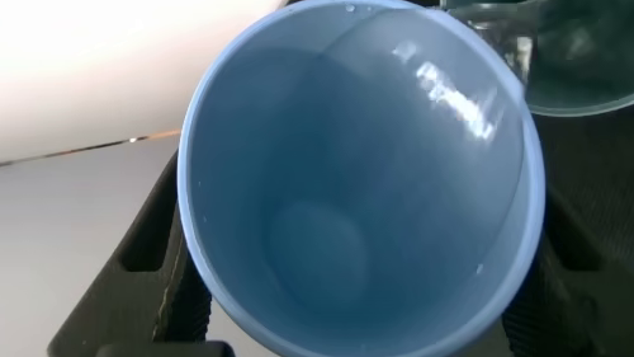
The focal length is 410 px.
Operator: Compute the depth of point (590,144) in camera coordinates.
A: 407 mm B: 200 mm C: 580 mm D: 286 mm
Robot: B
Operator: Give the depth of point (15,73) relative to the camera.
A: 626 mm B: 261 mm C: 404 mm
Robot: B
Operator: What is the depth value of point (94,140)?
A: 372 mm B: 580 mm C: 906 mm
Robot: A
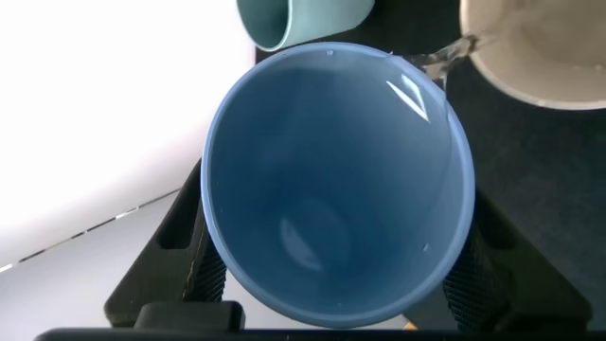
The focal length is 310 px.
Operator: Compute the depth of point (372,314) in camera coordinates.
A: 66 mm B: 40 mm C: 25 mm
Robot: A
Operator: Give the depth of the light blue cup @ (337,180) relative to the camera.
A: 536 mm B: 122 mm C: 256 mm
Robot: B
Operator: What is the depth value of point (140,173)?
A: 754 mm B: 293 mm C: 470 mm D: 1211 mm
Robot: C
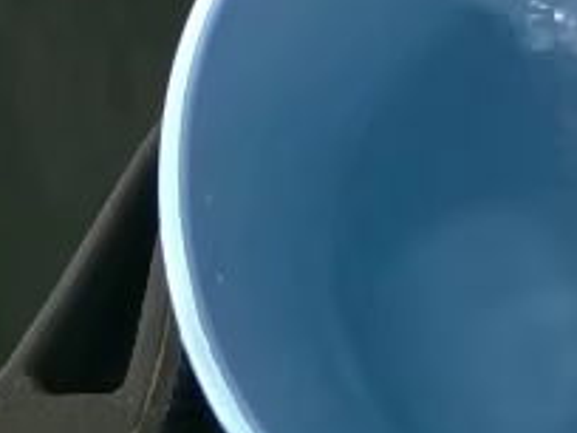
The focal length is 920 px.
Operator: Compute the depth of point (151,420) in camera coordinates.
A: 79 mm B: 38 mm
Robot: A
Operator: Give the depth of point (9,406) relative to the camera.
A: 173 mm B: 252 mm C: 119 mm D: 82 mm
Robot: D
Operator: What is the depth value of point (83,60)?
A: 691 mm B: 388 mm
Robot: B
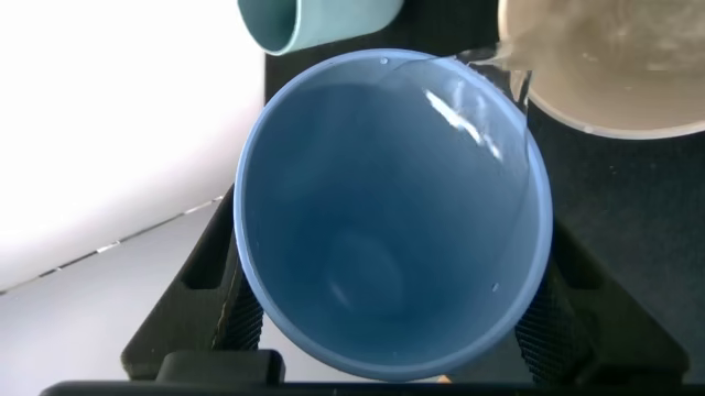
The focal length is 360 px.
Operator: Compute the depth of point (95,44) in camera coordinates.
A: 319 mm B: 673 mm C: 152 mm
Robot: A
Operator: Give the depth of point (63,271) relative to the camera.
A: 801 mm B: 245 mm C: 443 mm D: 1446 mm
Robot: C
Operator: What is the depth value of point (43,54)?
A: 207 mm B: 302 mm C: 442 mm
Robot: B
